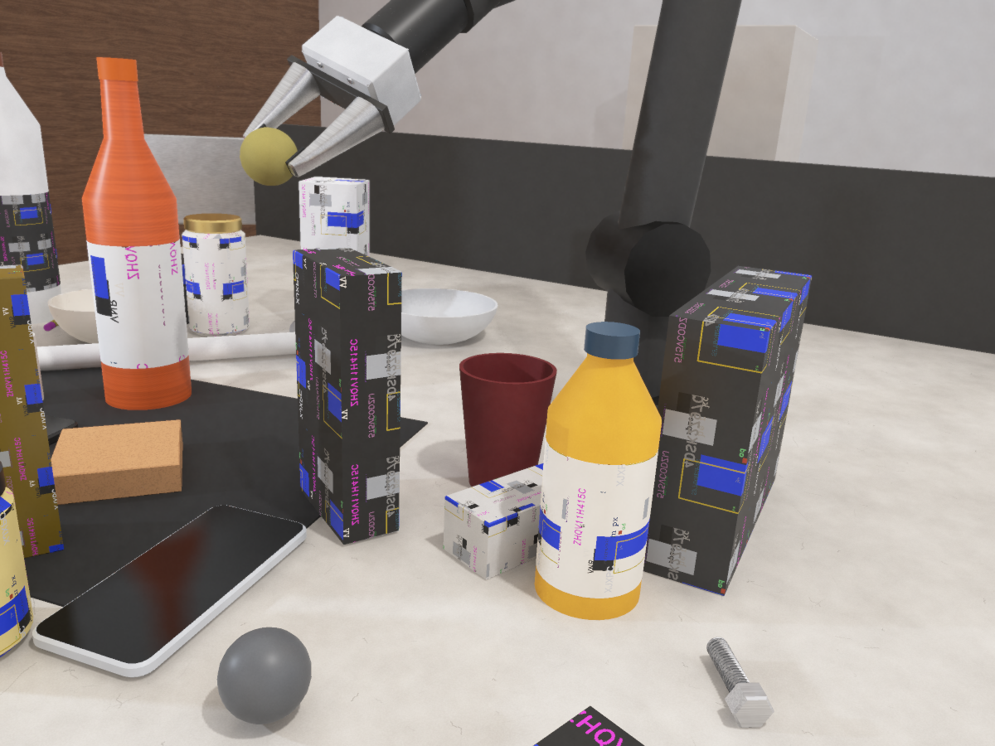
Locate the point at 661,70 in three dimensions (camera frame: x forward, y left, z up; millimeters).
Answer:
(645, -134, 248)

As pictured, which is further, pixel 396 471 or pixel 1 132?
pixel 1 132

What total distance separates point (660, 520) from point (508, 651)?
13.1cm

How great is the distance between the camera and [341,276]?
462mm

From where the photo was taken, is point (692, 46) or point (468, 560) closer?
point (468, 560)

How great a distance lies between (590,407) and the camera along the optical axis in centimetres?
42.7

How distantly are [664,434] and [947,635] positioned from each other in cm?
20.1

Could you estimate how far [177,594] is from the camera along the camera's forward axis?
446 mm

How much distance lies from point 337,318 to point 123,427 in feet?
0.867

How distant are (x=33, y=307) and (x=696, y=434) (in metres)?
0.850

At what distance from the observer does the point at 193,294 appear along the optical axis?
0.932 meters

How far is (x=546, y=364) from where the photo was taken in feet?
1.995

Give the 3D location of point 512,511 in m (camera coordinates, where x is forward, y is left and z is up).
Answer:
(0.495, -0.009, -0.087)

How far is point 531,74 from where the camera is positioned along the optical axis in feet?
11.571

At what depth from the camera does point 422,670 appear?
411 mm

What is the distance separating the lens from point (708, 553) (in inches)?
19.10

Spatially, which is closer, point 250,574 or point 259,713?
point 259,713
